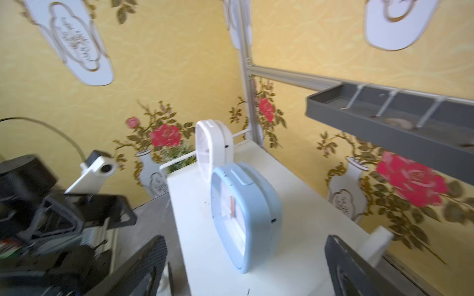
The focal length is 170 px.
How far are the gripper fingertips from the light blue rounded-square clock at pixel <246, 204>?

about 0.03m

